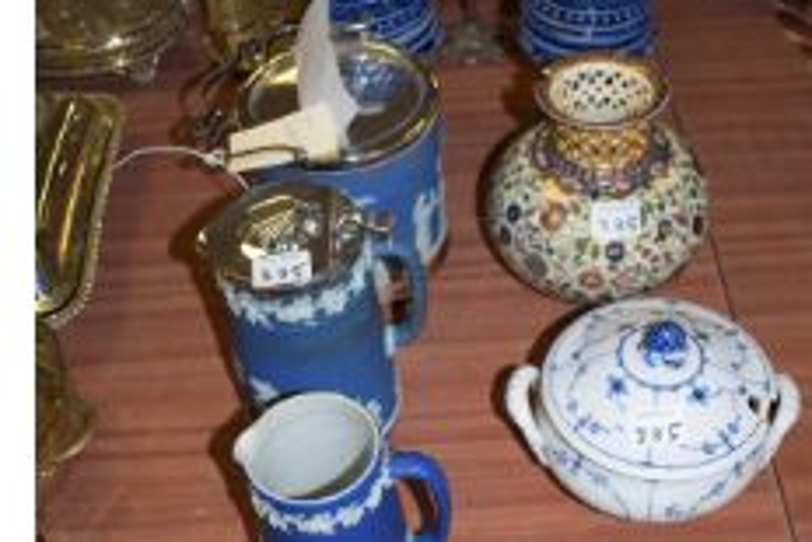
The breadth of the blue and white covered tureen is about seven inches.
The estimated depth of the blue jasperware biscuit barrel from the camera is forty-one inches.
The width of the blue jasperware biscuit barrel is six inches.
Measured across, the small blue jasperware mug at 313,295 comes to seven inches.
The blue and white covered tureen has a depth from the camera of thirty-seven inches.
